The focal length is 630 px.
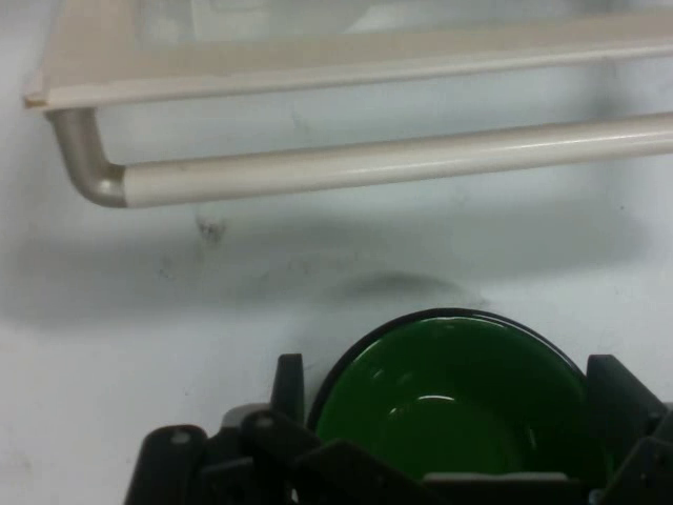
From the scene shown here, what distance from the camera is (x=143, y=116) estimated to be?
0.44 m

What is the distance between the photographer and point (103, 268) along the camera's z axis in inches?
16.17

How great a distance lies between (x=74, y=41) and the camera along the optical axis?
0.28m

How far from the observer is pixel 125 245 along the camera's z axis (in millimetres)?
415

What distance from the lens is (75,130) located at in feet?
0.87

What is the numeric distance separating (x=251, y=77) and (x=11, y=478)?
0.931 ft

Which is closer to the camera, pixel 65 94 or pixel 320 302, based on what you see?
pixel 65 94

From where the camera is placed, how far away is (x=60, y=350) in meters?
0.40

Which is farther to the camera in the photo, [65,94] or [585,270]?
[585,270]

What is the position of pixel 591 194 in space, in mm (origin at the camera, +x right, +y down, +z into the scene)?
(176, -40, 443)

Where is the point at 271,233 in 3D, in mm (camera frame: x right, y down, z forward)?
(-44, -12, 423)

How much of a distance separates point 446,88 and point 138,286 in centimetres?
25.3

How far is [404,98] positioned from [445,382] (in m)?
0.20

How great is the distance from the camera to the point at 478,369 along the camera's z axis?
368mm

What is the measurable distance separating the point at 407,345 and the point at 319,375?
0.232ft

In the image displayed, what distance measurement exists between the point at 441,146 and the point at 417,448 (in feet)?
0.60

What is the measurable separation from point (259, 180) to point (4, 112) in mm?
245

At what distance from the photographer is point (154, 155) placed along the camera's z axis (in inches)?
16.94

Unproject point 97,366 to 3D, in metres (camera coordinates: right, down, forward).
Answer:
(-0.148, 0.071, 0.395)

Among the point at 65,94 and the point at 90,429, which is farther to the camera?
the point at 90,429

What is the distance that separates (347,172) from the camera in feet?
0.96
